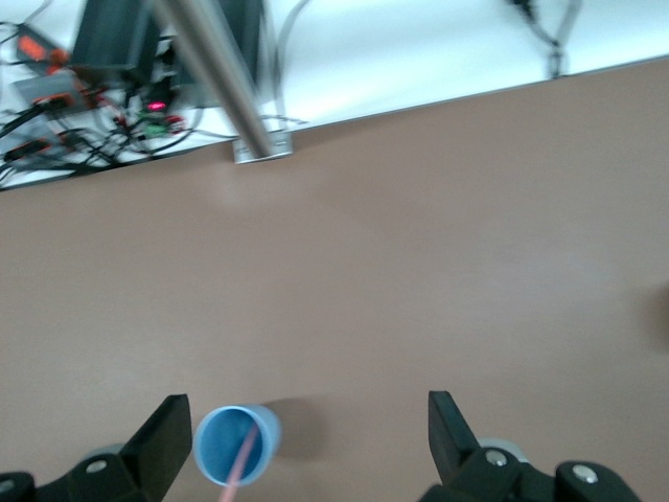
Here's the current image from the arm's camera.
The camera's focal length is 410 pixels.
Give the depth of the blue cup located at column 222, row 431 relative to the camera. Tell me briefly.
Roughly 48.1 cm from the viewpoint.
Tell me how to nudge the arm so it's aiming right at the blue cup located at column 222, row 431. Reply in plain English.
Needs 12.4 cm left and 19.0 cm down to point at the blue cup located at column 222, row 431.
